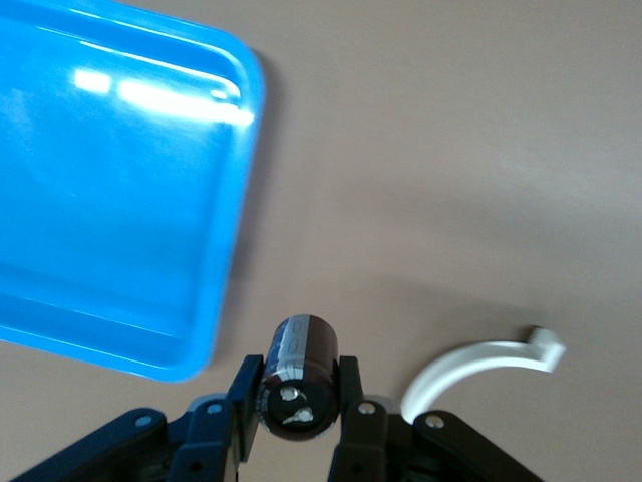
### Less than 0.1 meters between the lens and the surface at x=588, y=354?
Nope.

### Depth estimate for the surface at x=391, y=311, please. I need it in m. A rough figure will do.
0.32 meters.

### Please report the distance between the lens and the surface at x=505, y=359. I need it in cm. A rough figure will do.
30 centimeters.

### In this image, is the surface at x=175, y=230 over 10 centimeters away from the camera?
Yep.

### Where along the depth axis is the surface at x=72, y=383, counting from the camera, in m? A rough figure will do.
0.35 meters.

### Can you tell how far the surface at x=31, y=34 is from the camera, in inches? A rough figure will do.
11 inches.

